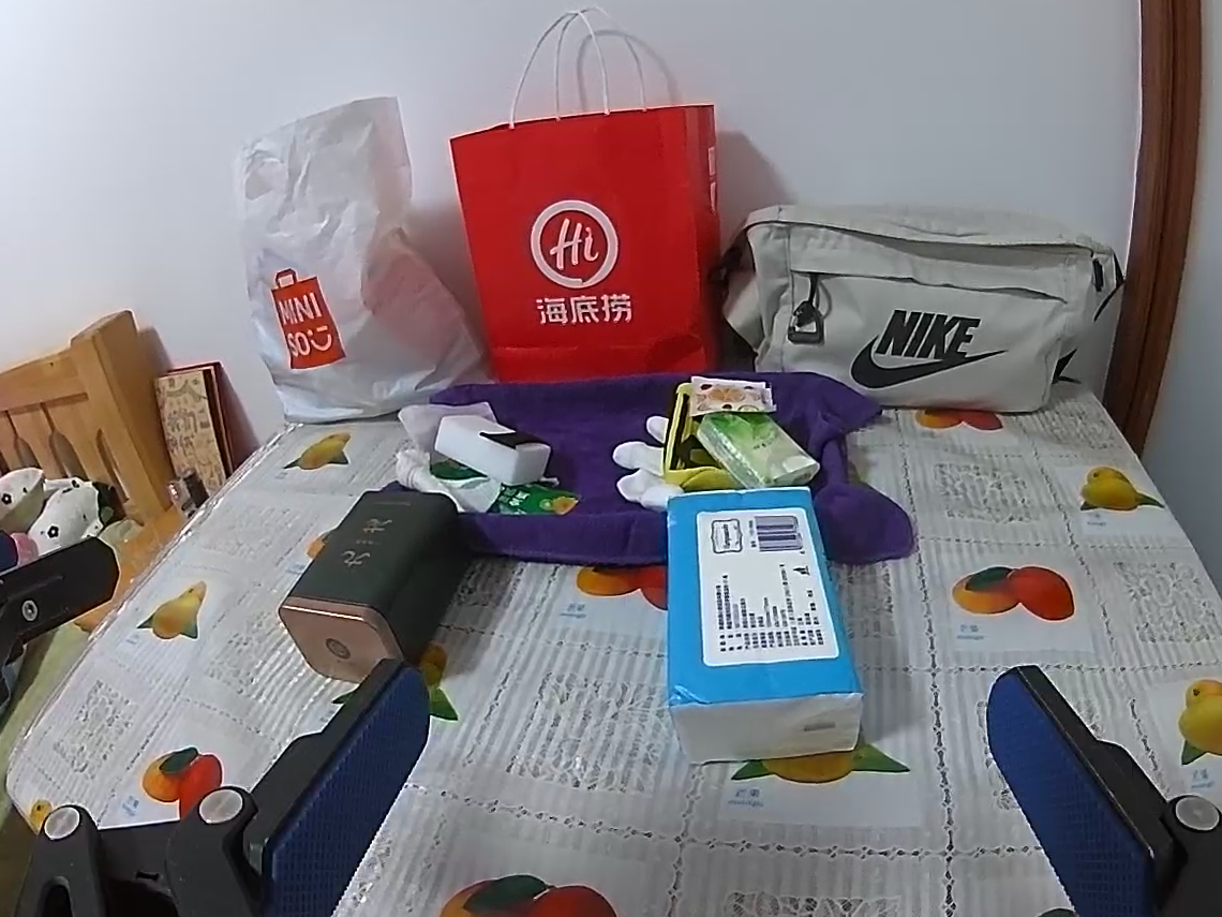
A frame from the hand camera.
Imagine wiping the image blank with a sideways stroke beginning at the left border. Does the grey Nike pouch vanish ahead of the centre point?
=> no
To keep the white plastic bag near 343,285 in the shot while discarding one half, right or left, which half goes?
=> right
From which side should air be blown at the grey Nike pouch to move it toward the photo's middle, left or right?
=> right
